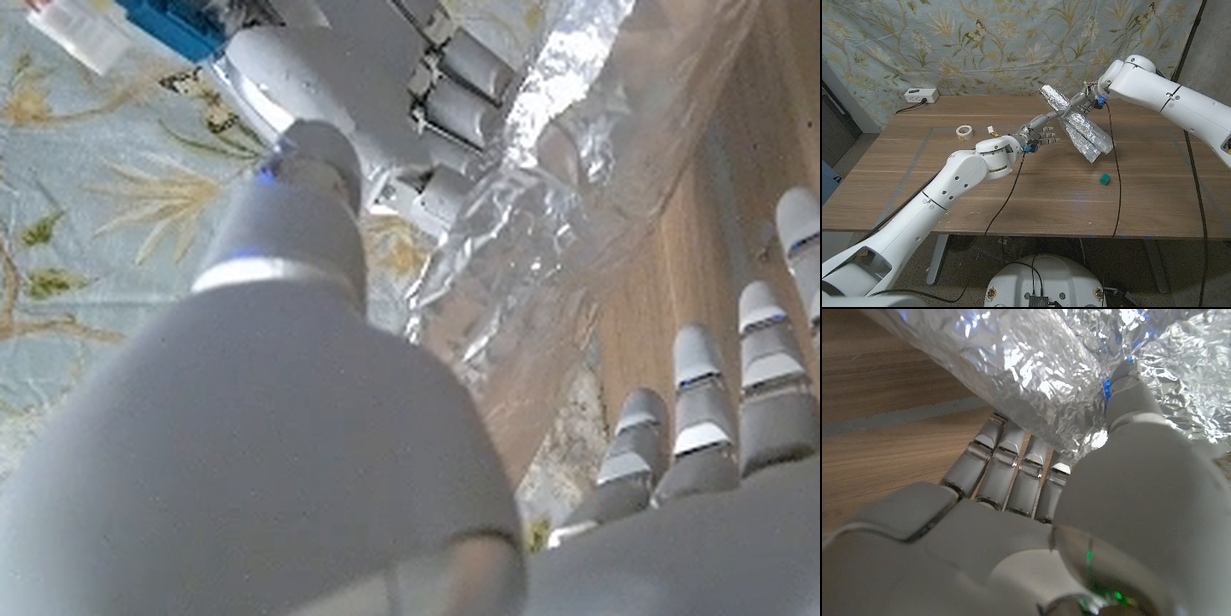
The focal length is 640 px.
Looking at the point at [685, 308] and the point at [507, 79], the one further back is the point at [685, 308].
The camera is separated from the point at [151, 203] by 0.640 meters.
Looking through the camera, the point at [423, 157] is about 0.226 meters away.
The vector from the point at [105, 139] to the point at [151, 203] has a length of 0.079 meters.
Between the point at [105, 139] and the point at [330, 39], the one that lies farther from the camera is the point at [105, 139].
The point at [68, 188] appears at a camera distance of 0.644 meters.
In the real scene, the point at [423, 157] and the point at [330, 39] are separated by 0.056 meters, point to point.
